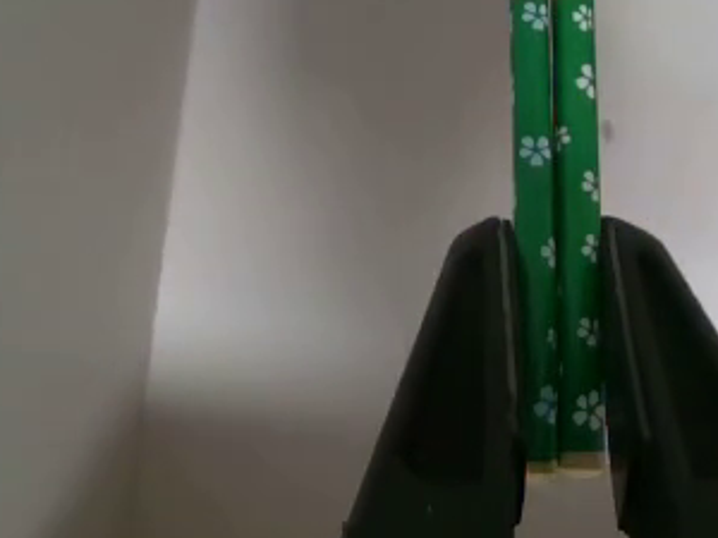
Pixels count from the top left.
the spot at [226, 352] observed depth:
10.5 in
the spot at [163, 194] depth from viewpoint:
10.1 in
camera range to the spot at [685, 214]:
9.8 in
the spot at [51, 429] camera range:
8.3 in
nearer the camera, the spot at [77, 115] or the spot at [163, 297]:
The spot at [77, 115]
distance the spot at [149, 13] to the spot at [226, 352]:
4.2 in
